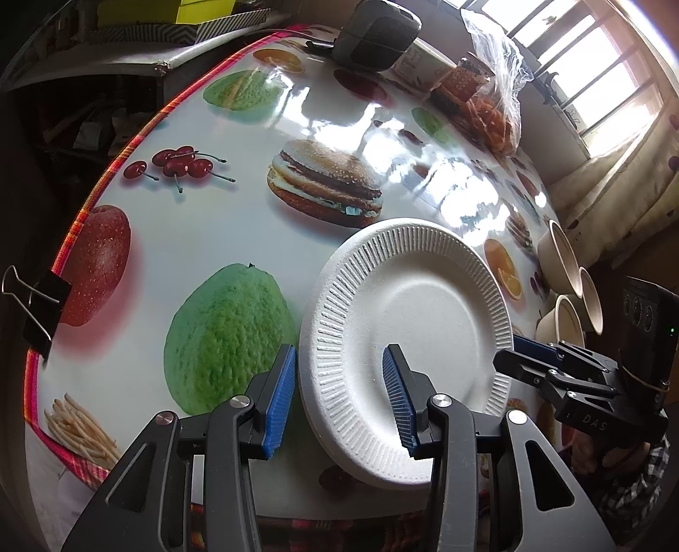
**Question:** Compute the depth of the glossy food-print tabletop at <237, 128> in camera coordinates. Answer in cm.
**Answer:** 17.6 centimetres.

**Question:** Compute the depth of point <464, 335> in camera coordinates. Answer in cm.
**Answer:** 17.5 centimetres.

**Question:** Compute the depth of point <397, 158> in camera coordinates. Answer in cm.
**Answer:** 24.3 centimetres.

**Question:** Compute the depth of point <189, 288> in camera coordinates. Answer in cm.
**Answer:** 12.9 centimetres.

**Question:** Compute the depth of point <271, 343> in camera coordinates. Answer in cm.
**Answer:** 13.8 centimetres.

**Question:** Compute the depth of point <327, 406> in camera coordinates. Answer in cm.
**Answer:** 11.3 centimetres.

